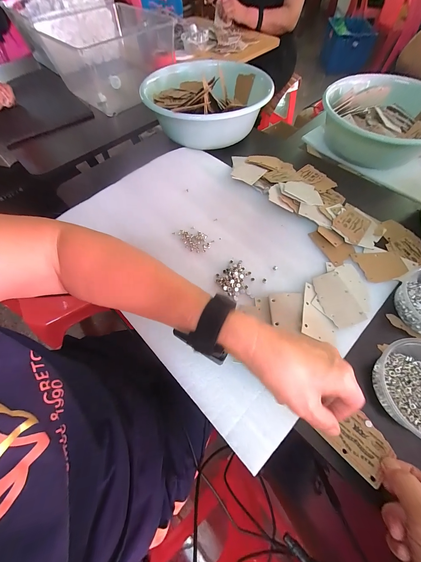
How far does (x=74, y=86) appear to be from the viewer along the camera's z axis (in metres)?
0.725

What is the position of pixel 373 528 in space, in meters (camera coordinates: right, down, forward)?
(0.309, 0.468, 0.410)

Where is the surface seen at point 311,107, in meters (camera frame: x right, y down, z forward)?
(0.525, -0.897, 1.123)

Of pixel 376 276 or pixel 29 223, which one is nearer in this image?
pixel 29 223

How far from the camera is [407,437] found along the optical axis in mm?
270

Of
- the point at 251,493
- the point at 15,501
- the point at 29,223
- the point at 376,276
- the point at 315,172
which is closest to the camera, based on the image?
the point at 15,501

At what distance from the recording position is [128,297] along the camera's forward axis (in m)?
0.218

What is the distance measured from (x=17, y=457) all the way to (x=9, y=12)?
4.990 feet

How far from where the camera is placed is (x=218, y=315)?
19.0 cm

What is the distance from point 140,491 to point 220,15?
5.277ft

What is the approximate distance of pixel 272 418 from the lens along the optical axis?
0.263 metres

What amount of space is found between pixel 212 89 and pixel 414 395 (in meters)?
0.733

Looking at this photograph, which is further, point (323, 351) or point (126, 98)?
point (126, 98)

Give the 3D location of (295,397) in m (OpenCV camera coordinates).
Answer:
(0.072, 0.098, 0.183)

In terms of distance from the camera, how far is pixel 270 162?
49.8 centimetres

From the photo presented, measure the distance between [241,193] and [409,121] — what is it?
499 millimetres

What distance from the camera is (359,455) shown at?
241 millimetres

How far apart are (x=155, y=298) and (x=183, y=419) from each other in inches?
10.84

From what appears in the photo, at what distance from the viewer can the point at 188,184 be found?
0.455 metres

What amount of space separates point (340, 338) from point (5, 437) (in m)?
0.360

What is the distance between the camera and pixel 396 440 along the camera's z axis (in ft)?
0.887

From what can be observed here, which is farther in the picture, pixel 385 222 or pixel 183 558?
pixel 183 558

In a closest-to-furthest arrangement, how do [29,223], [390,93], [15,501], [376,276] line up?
[15,501] → [29,223] → [376,276] → [390,93]
